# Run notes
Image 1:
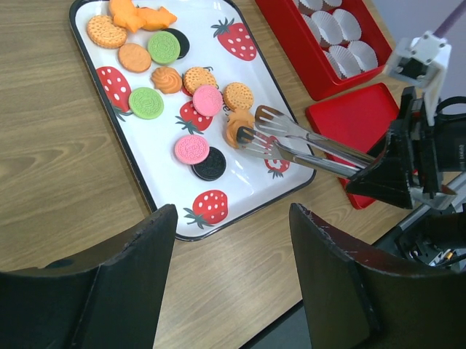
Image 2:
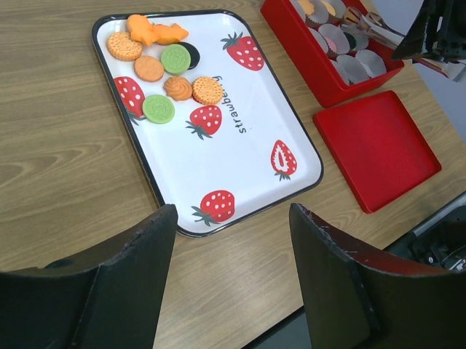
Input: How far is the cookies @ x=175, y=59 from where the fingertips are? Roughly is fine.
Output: I'd put it at 35cm.
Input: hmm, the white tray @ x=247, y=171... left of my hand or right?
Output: Pretty sure it's right.
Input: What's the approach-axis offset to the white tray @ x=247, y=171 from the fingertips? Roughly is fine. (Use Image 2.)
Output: 19cm in the pointing direction.
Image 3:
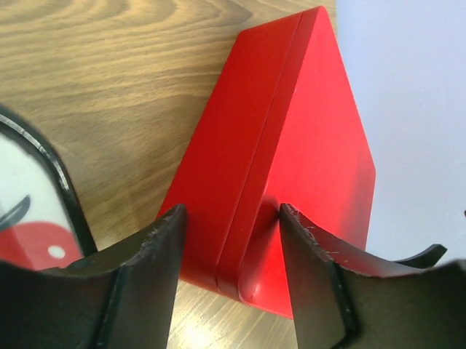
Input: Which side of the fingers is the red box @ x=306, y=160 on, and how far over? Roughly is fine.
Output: About 5cm to the right, I think.
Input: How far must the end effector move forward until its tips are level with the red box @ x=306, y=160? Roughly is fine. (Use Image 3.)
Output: Something like 4cm.
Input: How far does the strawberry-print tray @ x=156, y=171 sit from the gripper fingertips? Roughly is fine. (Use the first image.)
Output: About 23cm from the strawberry-print tray @ x=156, y=171.
